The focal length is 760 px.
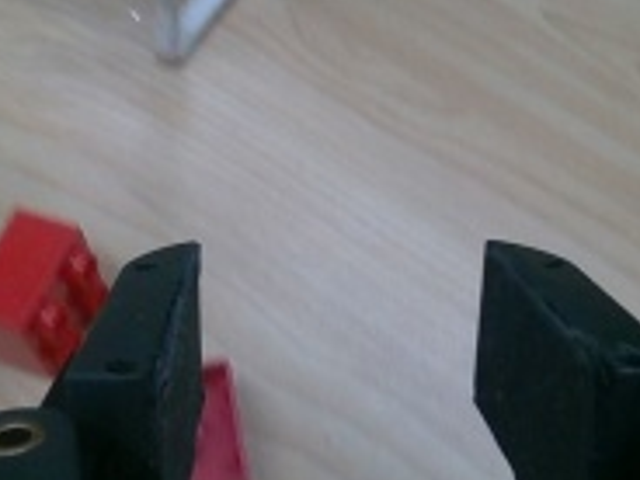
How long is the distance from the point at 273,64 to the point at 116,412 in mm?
206

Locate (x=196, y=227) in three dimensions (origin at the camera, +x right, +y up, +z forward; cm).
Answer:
(-3.7, 0.4, 22.5)

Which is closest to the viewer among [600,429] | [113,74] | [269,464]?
[600,429]

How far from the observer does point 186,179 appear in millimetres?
234

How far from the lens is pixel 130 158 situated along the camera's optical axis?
23.8 centimetres

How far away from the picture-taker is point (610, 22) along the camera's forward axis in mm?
278

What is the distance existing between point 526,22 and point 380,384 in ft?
0.49

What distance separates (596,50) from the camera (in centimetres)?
27.1

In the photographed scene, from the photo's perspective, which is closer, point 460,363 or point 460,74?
point 460,363

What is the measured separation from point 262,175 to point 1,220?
0.08 m

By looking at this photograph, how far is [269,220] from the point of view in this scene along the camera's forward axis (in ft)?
0.74

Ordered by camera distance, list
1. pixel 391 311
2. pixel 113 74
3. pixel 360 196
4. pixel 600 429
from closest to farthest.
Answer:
pixel 600 429 < pixel 391 311 < pixel 360 196 < pixel 113 74

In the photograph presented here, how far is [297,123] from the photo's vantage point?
24.8 cm

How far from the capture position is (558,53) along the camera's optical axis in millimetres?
269

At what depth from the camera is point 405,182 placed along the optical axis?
23.7cm

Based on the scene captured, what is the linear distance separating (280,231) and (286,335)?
0.112 feet

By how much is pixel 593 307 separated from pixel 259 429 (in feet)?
0.41

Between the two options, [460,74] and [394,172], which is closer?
[394,172]

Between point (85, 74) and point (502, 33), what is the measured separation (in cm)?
14.8

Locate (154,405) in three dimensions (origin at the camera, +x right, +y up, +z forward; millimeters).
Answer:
(-16, -16, 72)

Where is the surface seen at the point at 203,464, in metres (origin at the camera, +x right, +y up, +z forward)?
(-0.029, -0.055, 0.183)

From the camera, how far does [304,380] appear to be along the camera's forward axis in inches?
7.88

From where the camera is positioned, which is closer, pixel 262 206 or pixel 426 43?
pixel 262 206
